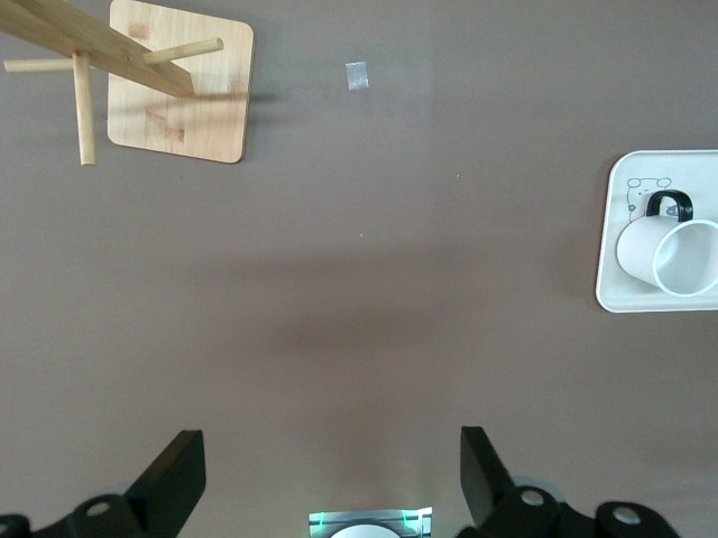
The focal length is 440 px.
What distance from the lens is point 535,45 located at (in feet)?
1.719

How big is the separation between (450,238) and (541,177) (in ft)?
0.461

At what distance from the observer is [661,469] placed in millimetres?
685

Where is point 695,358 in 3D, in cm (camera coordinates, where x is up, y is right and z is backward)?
(-12.5, 49.4, -63.9)

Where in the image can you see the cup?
[669, 248]

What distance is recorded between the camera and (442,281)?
1.944ft

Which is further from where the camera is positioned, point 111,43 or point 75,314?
point 75,314

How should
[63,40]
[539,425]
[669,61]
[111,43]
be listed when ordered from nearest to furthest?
[63,40]
[111,43]
[669,61]
[539,425]

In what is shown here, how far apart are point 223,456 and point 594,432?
56.3 cm

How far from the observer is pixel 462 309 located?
1.980 feet

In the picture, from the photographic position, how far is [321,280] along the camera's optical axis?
0.585 meters

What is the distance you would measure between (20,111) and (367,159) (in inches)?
16.56

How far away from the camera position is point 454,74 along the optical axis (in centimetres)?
52.9

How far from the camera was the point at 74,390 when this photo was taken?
60.8 cm

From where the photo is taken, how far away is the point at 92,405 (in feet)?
2.015

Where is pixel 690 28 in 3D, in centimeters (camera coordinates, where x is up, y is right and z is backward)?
(29.9, 39.9, -52.7)

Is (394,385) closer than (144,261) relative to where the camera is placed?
No

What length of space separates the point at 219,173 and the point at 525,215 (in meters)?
0.401
